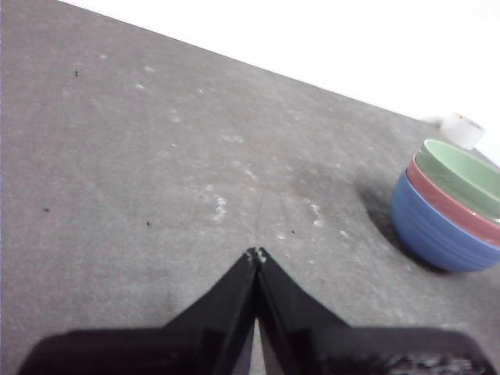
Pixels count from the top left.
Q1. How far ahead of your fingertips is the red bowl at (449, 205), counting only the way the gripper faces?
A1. About 21.4 cm.

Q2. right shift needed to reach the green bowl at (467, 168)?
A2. Yes

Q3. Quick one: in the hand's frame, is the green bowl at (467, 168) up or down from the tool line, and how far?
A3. Move 6.5 cm down.

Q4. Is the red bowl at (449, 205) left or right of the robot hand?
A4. Should be right.

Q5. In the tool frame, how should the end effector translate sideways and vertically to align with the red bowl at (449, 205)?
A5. It's 19.4 cm right and 7.0 cm down.

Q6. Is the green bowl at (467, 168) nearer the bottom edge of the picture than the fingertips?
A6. No.

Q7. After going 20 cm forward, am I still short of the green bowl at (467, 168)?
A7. Yes

